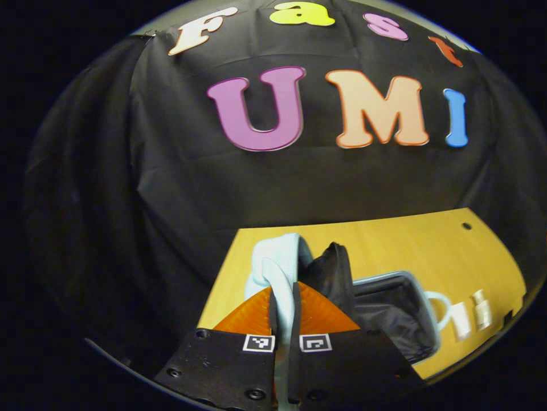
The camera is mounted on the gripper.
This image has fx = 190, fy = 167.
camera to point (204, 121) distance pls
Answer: That's 0.508 m.
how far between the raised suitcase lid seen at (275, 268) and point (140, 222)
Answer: Approximately 0.684 m.
